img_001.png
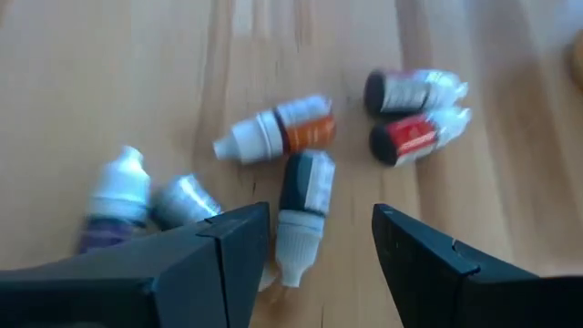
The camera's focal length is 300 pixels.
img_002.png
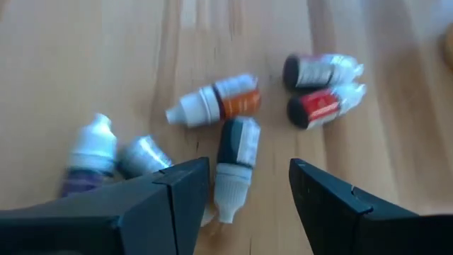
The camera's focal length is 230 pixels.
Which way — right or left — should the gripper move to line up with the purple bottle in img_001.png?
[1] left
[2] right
1
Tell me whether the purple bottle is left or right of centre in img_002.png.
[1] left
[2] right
1
